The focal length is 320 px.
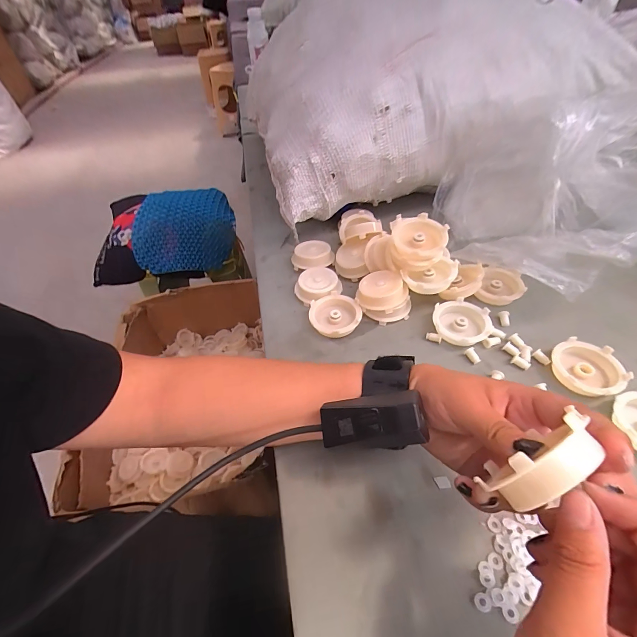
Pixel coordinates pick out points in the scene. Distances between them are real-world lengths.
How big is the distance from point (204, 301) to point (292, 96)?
656 millimetres

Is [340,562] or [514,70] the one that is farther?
[514,70]

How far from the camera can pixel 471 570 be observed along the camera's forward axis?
0.696ft

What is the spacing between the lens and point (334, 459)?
0.264m

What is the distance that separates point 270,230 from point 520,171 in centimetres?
35.6

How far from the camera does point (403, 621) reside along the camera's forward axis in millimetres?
196

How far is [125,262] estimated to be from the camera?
0.946 meters

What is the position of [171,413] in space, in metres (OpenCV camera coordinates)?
(-0.116, 0.075, 0.251)

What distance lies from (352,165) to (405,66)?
125mm

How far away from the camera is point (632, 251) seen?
0.925 ft

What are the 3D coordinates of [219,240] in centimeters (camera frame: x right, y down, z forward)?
(-31.4, -24.7, 100.2)

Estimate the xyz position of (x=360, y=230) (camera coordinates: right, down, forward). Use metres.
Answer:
(0.053, -0.112, 0.405)

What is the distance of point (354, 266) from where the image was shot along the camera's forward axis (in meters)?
0.406

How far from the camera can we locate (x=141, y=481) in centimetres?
68.8

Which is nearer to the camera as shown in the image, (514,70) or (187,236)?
(514,70)

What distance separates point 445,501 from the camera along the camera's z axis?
0.791 feet

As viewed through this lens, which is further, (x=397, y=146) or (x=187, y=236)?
(x=187, y=236)

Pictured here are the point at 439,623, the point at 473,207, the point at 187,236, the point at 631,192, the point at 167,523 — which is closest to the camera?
the point at 439,623

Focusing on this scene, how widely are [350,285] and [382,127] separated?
7.95 inches

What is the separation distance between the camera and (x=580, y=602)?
12.2 centimetres

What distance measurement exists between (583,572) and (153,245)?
3.417ft

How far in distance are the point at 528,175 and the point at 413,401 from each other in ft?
1.078

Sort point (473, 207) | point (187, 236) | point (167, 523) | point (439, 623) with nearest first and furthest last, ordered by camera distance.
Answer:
point (439, 623), point (167, 523), point (473, 207), point (187, 236)
